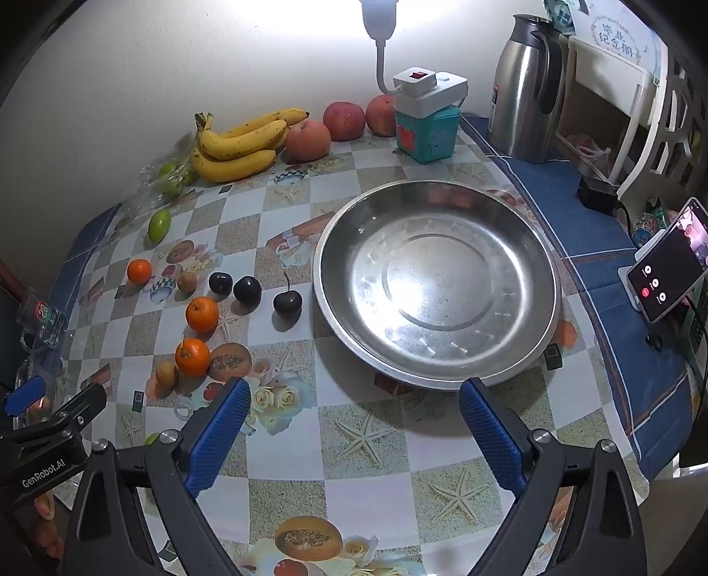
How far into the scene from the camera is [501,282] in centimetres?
24.4

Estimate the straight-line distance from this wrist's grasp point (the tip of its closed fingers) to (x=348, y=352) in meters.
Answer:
0.10

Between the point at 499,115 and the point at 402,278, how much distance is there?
1.188 feet

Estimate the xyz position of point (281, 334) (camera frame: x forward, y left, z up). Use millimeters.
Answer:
(248, 67, -28)

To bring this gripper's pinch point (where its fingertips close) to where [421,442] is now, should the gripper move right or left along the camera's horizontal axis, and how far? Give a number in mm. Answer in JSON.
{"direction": "right", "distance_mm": 53}

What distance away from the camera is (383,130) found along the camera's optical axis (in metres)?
0.39

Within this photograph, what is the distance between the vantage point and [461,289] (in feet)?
0.81

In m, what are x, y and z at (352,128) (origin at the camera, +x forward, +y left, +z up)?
(0.387, 0.001, 0.295)

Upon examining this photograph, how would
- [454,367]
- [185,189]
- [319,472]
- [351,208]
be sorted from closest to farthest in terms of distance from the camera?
[319,472], [454,367], [351,208], [185,189]

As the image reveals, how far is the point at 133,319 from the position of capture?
0.28 metres

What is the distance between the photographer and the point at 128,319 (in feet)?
0.94

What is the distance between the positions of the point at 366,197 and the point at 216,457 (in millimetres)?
273

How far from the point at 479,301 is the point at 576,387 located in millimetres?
133

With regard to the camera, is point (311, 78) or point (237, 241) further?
point (311, 78)

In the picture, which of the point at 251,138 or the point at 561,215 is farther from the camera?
the point at 251,138

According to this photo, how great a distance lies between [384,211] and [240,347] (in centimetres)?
21.1

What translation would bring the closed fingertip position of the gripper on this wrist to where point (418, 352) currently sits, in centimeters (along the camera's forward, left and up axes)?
(9.3, -5.5, -0.4)

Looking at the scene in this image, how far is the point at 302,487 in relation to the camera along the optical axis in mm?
177

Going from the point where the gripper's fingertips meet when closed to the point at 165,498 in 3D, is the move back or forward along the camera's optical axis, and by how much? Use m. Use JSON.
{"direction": "back", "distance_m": 0.088}

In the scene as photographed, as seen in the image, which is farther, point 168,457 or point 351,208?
point 351,208

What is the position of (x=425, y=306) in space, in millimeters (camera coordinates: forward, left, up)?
(244, -67, -2)

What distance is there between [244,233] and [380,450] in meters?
0.29

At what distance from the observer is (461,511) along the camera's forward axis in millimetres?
151

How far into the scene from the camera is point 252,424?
208 mm

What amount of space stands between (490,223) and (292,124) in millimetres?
357

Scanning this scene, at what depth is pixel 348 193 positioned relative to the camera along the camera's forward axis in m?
0.33

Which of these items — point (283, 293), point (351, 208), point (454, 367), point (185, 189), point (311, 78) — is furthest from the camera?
point (185, 189)
